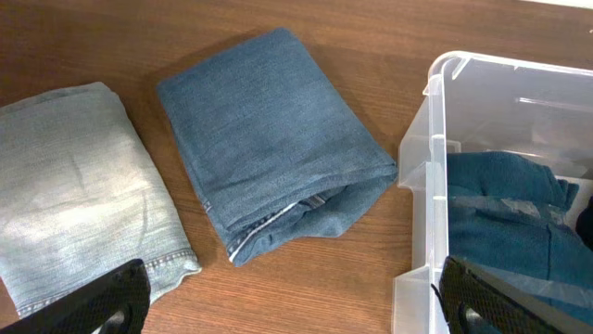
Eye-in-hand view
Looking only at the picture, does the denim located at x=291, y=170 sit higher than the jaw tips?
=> Yes.
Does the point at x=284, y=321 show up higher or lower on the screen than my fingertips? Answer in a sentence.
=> The point at x=284, y=321 is lower in the camera image.
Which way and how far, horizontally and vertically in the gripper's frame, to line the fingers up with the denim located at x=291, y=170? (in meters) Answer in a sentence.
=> You'd move 0.006 m left and 0.066 m down.
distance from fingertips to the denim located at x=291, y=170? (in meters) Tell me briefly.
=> 0.217 m away.
